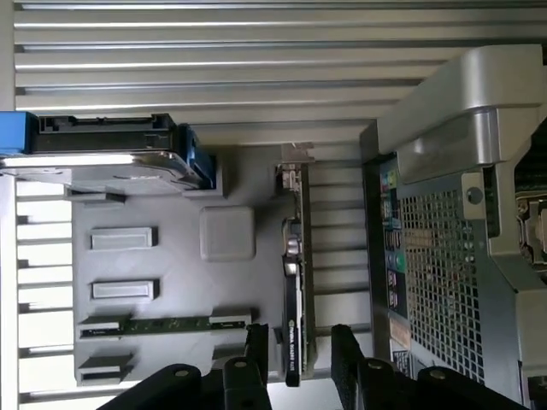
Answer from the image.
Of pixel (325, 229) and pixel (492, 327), pixel (325, 229) is lower.
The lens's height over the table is 32.1 centimetres.
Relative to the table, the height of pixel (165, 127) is 15.7 centimetres.
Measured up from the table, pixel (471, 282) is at 13.9 centimetres.
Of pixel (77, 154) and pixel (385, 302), pixel (385, 302) is lower.
